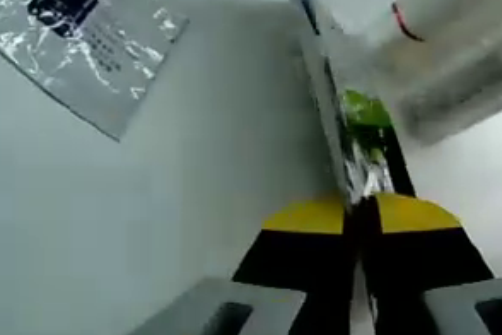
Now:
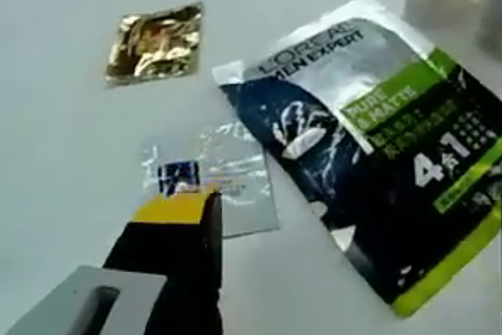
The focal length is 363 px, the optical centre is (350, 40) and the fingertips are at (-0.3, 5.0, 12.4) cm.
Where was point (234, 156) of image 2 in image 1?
[135, 32]
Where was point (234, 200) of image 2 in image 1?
[97, 72]
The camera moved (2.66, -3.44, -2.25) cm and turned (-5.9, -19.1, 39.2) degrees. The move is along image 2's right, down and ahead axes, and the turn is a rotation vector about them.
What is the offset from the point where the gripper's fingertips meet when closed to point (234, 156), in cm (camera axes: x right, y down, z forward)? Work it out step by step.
Same point in image 1: (135, 32)
Lens distortion: large, but it has little effect on this depth
With the camera's turn undone = (135, 32) rotated by (5.9, 19.1, -39.2) degrees = (294, 84)
Disparity in y = 84 - 156 = -72 px
Pixels from centre = 84 - 40 = 44 px
Depth = (focal length * move down - pixels from centre * move ahead) / disparity = (363 * (-3.44) - 44 * (-2.25)) / (-72) = (-1248.72 - (-99)) / (-72) = -1149.72 / (-72) = 16.0 cm
Right of the camera ~ -5.6 cm
Down from the camera ~ 5.5 cm
Offset = (right, down, depth) - fingertips = (-5.6, 5.5, 16.0) - (-0.3, 5.0, 12.4) = (-5.3, 0.5, 3.6) cm
Would closing now pinch that exact spot? no
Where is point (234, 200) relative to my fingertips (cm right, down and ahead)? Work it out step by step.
Same point in image 1: (97, 72)
Lens distortion: large, but it has little effect on this depth
With the camera's turn undone = (97, 72) rotated by (5.9, 19.1, -39.2) degrees = (294, 129)
Disparity in y = 129 - 200 = -71 px
Pixels from centre = 129 - 40 = 89 px
Depth = (focal length * move down - pixels from centre * move ahead) / disparity = (363 * (-3.44) - 89 * (-2.25)) / (-71) = (-1248.72 - (-200.25)) / (-71) = -1048.47 / (-71) = 14.8 cm
Right of the camera ~ -5.3 cm
Down from the camera ~ 7.3 cm
Offset = (right, down, depth) - fingertips = (-5.3, 7.3, 14.8) - (-0.3, 5.0, 12.4) = (-5.0, 2.3, 2.4) cm
Would closing now pinch that exact spot? no
